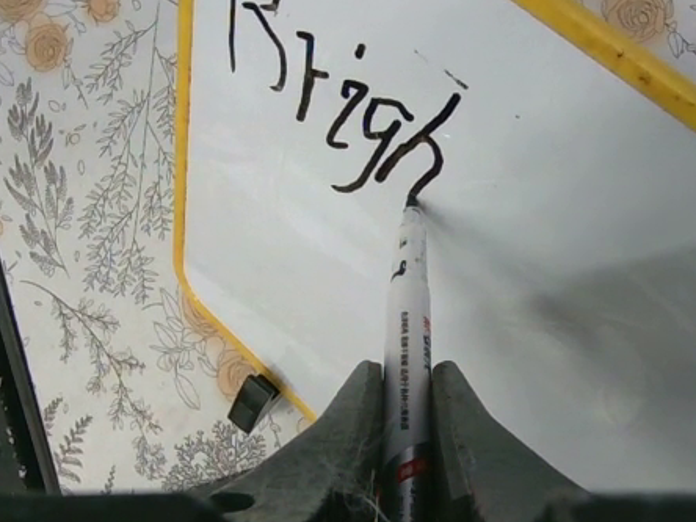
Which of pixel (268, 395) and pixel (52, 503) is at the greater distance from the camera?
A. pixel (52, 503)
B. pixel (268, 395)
B
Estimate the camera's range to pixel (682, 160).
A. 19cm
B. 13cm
B
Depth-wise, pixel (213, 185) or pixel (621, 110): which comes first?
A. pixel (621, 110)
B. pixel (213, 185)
A
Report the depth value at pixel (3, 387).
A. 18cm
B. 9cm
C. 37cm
C
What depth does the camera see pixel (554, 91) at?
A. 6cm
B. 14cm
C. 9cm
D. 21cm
B
